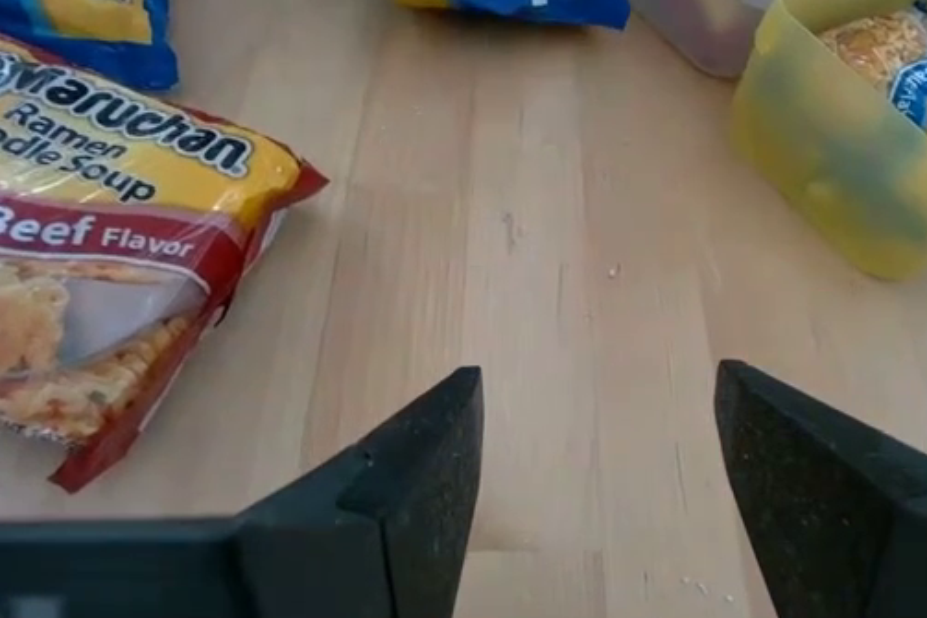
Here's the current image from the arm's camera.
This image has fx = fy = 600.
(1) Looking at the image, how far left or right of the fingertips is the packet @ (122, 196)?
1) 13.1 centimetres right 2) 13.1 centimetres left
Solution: 2
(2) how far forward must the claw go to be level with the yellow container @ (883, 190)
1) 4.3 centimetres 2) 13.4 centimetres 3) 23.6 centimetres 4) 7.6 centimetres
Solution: 2
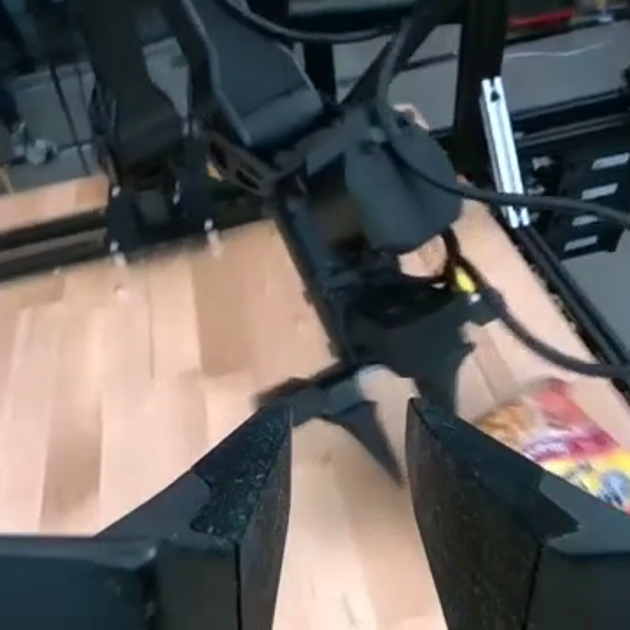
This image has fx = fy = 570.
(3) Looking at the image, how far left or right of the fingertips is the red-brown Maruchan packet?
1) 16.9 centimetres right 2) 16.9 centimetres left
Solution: 1
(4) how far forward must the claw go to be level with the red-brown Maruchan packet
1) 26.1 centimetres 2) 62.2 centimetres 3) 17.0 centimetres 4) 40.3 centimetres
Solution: 1
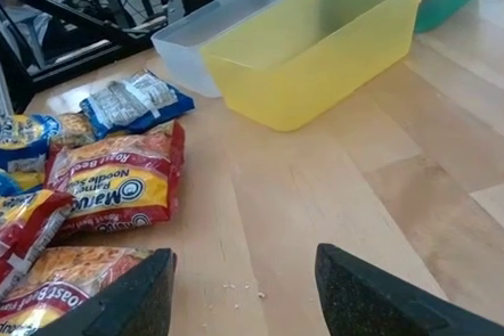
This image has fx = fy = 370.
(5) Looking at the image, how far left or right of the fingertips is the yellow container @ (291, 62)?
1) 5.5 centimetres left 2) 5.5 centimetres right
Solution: 2
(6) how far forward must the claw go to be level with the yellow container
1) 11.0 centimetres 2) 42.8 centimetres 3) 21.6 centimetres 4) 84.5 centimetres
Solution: 3
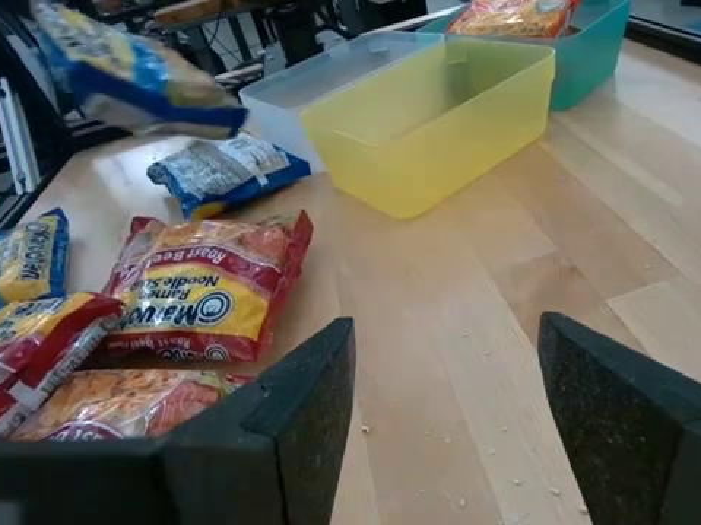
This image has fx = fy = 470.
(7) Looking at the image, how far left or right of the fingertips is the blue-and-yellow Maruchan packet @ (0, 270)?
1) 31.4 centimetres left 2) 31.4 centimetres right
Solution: 1
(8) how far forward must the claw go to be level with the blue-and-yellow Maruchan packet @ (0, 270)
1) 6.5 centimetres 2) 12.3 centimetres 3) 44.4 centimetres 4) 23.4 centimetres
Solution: 4
